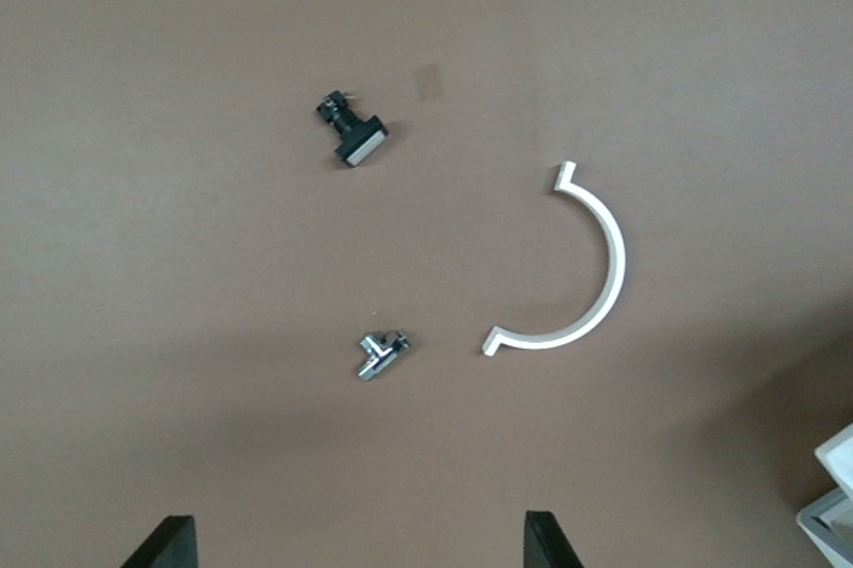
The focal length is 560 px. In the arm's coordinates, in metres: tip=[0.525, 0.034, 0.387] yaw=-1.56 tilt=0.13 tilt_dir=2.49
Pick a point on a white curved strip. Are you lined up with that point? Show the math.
White curved strip: pixel (501, 337)
Spot straight below the gripper: (420, 303)
Error right in the image ≈ 0.079 m
Error up in the image ≈ -0.031 m
Image right, in the arm's axes = (cos(yaw), sin(yaw)) = (cos(-1.56), sin(-1.56)) = (0.011, -1.000)
Image up, in the arm's axes = (-sin(yaw), cos(yaw)) = (1.000, 0.011)
Move = error right × image right + error up × image up = 0.079 × (0.011, -1.000) + (-0.031) × (1.000, 0.011) = (-0.030, -0.079) m
New position = tip + move = (0.525, 0.034) + (-0.030, -0.079) = (0.495, -0.045) m
Length of the move = √((-0.030)² + (-0.079)²) = 0.085 m
Lined up (within 0.02 m)? 0.085 ≥ 0.02, so no
